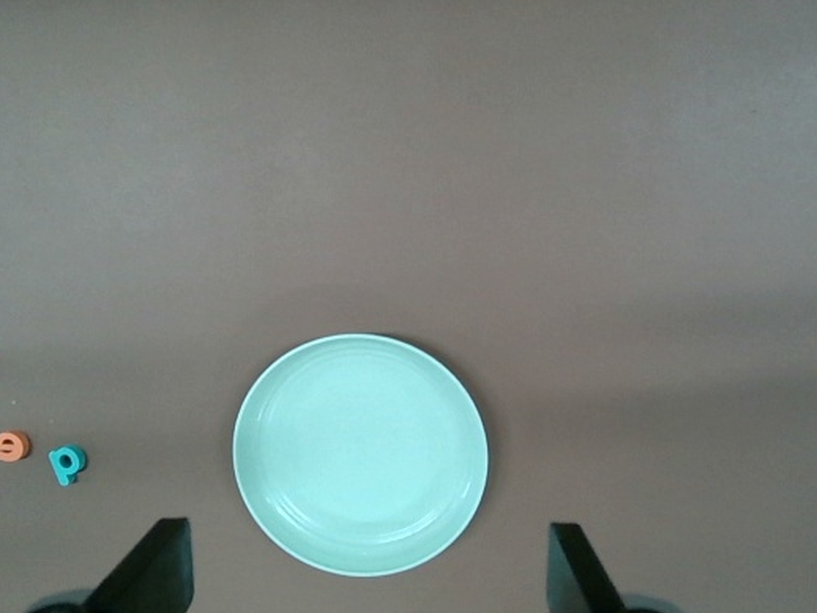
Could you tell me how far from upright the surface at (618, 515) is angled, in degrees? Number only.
90
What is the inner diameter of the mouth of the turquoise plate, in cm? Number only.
19
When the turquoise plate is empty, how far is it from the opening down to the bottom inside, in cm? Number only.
2
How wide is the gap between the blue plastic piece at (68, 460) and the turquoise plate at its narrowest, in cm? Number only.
14
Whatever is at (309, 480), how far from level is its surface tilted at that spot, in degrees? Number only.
1
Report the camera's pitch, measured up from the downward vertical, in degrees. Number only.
9
